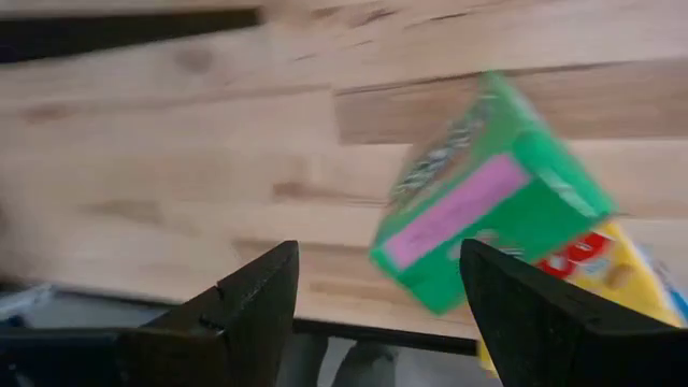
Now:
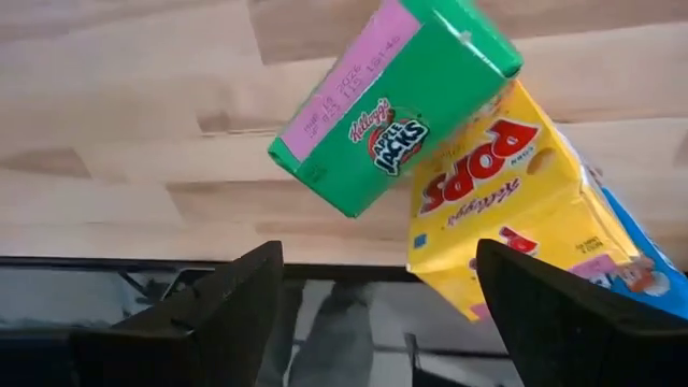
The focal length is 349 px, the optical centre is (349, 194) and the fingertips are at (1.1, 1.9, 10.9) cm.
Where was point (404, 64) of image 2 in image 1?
[510, 208]
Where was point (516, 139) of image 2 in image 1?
[589, 247]
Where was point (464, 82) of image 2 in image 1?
[560, 224]
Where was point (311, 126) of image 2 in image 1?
[414, 242]
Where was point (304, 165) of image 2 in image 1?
[405, 272]
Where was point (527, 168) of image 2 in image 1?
[603, 280]
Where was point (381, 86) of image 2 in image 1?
[485, 221]
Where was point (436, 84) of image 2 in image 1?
[536, 223]
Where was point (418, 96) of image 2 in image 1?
[518, 230]
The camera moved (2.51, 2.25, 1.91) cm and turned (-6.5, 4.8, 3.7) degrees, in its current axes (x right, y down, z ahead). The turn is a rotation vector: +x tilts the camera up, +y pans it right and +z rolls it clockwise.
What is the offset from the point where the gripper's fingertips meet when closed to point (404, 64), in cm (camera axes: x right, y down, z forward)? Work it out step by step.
In image 1: (510, 208)
Lens distortion: small
With the camera's turn undone = (510, 208) rotated by (6.5, -4.8, -3.7) degrees = (476, 159)
Disparity in y = 159 - 64 = 95 px
Pixels from centre = 159 - 194 = -35 px
Depth = (focal length * move down - pixels from centre * move ahead) / disparity = (349 * 2.25 - (-35) * 1.91) / 95 = (785.25 - (-66.85)) / 95 = 852.1 / 95 = 9.0 cm
Right of the camera = (x - centre x) * depth / focal length = (404 - 349) * 9.0 / 349 = 1.4 cm
Down from the camera = (y - centre y) * depth / focal length = (64 - 194) * 9.0 / 349 = -3.4 cm
Offset = (right, down, depth) - fingertips = (1.4, -3.4, 9.0) - (1.1, 1.9, 10.9) = (0.3, -5.3, -1.9) cm
Between the fingers? no
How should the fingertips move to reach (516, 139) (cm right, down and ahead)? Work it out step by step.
In image 1: (589, 247)
Lens distortion: small
With the camera's turn undone = (589, 247) rotated by (6.5, -4.8, -3.7) degrees = (548, 192)
Disparity in y = 192 - 139 = 53 px
Pixels from centre = 192 - 194 = -2 px
Depth = (focal length * move down - pixels from centre * move ahead) / disparity = (349 * 2.25 - (-2) * 1.91) / 53 = (785.25 - (-3.82)) / 53 = 789.07 / 53 = 14.9 cm
Right of the camera = (x - centre x) * depth / focal length = (516 - 349) * 14.9 / 349 = 7.1 cm
Down from the camera = (y - centre y) * depth / focal length = (139 - 194) * 14.9 / 349 = -2.3 cm
Offset = (right, down, depth) - fingertips = (7.1, -2.3, 14.9) - (1.1, 1.9, 10.9) = (6.0, -4.2, 4.0) cm
Between the fingers? no
